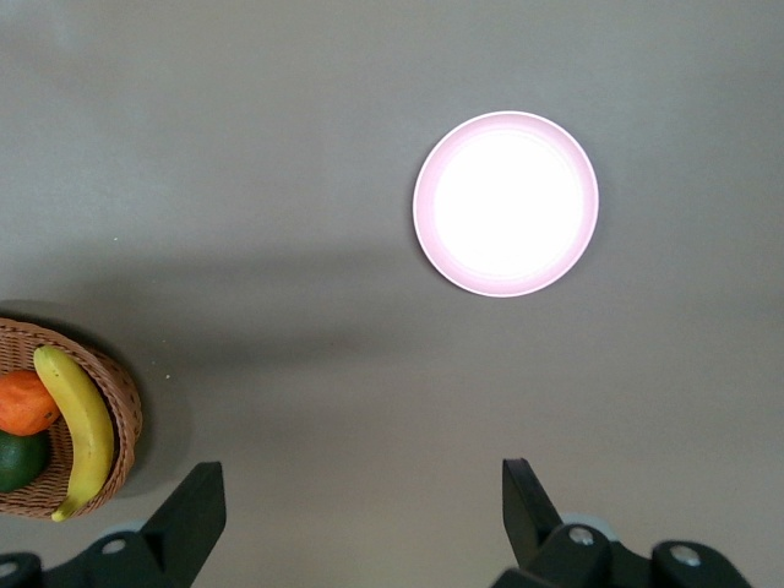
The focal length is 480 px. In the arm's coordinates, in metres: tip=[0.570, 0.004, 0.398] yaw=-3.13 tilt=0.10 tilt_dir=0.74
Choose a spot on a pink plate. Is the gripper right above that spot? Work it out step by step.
Pink plate: at (507, 190)
Going straight down, the gripper lands at: (408, 283)
Gap right in the image ~ 0.110 m
Gap up in the image ~ 0.106 m
Image right, in the arm's axes = (cos(yaw), sin(yaw)) = (cos(-3.13), sin(-3.13)) = (-1.000, -0.012)
Image up, in the arm's axes = (-sin(yaw), cos(yaw)) = (0.012, -1.000)
Move = gap right * image right + gap up * image up = 0.110 * (-1.000, -0.012) + 0.106 * (0.012, -1.000) = (-0.109, -0.107) m
New position = tip + move = (0.570, 0.004) + (-0.109, -0.107) = (0.461, -0.103) m
Length of the move = sqrt((-0.109)**2 + (-0.107)**2) = 0.153 m
Lined up (within 0.02 m)? 0.153 >= 0.02, so no
